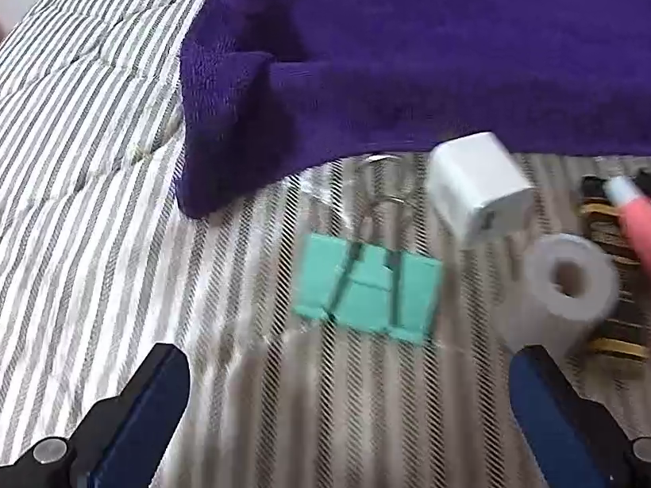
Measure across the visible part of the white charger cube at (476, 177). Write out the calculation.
Real span ≈ 3.7 cm
Opposite edges: (462, 137), (497, 237)
Apparent span = √((497 - 462)² + (237 - 137)²) = 106 px
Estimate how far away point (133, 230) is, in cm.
17.1
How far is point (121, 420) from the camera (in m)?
0.08
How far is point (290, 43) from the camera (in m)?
0.22
